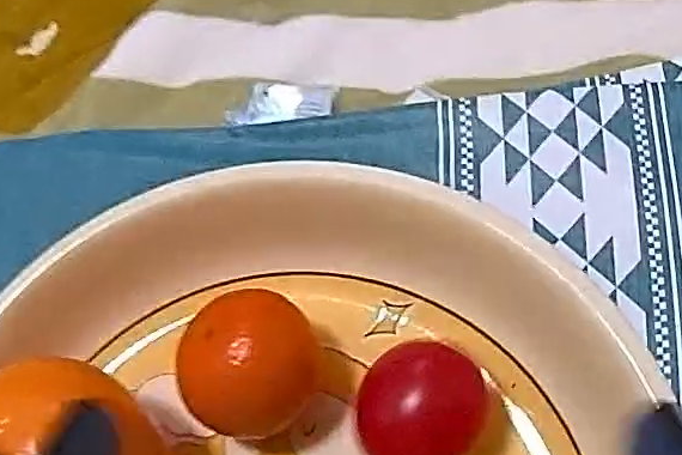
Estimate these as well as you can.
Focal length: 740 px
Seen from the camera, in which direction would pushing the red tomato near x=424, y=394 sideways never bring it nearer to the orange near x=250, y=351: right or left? right
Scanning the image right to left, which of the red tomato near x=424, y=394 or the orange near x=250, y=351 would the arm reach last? the orange
